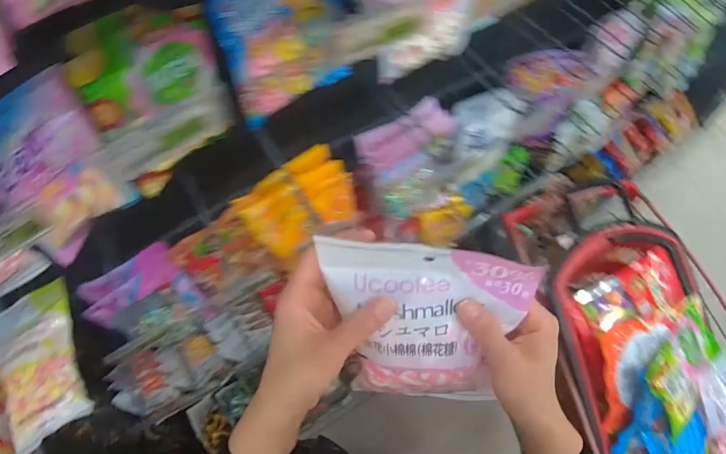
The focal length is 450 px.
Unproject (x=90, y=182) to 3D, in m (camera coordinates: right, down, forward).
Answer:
(-0.315, -0.049, 0.443)

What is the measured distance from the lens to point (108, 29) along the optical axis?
1.214ft

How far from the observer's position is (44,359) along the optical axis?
1.437ft

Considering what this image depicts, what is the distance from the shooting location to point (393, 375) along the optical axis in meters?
0.363

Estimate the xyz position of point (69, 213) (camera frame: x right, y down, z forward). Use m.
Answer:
(-0.350, -0.014, 0.446)

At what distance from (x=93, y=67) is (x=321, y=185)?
35.4cm

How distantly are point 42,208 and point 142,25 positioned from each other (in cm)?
22.8

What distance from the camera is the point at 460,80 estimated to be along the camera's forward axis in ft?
3.241

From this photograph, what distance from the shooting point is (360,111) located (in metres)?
1.095

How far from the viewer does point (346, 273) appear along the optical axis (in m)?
0.314

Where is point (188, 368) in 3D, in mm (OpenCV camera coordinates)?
(-350, 278, 805)

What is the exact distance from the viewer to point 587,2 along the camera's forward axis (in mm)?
824

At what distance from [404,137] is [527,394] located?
1.489ft

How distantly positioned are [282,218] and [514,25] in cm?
62.0

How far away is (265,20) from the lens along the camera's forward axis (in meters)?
0.483

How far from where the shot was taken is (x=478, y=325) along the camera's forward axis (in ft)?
1.026

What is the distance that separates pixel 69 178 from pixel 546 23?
0.910m
